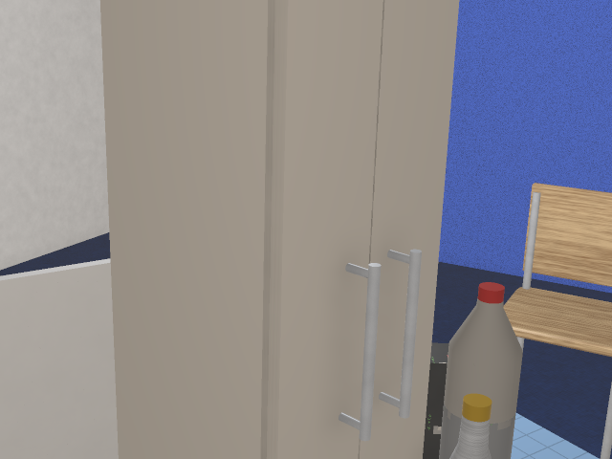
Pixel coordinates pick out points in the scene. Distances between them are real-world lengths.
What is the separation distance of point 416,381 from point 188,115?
0.37 meters

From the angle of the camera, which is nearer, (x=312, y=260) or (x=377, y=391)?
(x=312, y=260)

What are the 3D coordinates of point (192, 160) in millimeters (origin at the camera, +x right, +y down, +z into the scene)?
(-98, -60, 697)

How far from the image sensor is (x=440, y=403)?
3.499 ft

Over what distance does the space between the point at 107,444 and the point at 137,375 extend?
610 millimetres

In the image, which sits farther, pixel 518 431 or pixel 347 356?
pixel 518 431

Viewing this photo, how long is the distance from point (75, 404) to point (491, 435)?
0.71 m

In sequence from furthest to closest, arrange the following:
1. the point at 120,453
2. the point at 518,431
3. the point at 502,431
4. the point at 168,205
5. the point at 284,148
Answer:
the point at 518,431
the point at 502,431
the point at 120,453
the point at 168,205
the point at 284,148

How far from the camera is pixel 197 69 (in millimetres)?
670

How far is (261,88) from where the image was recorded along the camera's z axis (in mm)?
620

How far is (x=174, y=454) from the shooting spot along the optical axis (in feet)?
2.64

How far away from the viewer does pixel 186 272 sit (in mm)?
733

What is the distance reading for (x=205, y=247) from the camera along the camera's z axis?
707 millimetres

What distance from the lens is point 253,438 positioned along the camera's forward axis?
709mm

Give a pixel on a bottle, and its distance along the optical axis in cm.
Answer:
[484,372], 92.0 cm

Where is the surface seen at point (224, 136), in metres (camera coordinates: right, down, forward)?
(-0.067, -0.077, 0.662)

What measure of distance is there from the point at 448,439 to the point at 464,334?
0.446ft

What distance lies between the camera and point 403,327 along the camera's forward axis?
2.628 feet
